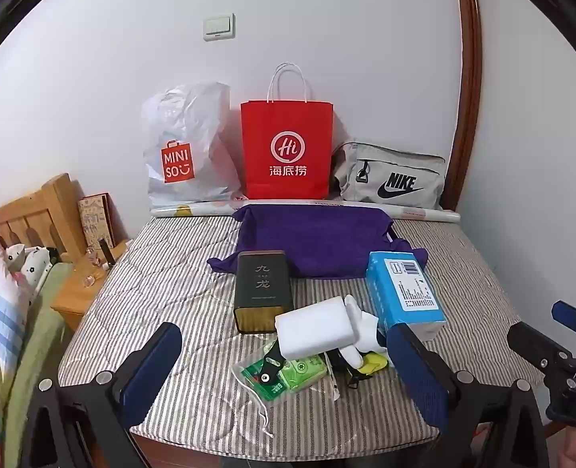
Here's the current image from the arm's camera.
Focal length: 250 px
Which one is deeper in the image, the purple cloth at 312,241 or the blue tissue pack at 407,292? My answer is the purple cloth.
Find the depth of the green sachet packet at 284,373. The green sachet packet at 284,373 sits about 26.2 centimetres away.
depth from camera for the white foam block at 314,331 Roughly 24.3 centimetres from the viewpoint.
how far between the white plastic shopping bag at 182,148 and the striped mattress at 193,256 Roughly 26.3 centimetres in a straight line.
How far away does the white plastic shopping bag at 182,148 sit from the point where this was shot? About 52.6 centimetres.
Find the distance between the dark tin box at 263,292 and the blue tissue pack at 407,292. Estimated: 21.2 centimetres.
How far back is point 492,234 relative to the striped mattress at 193,256, as seen by the camera? Roughly 9.4 centimetres farther from the camera.
Estimate how far from the lens point 351,427 is. It's 21.9 centimetres away.
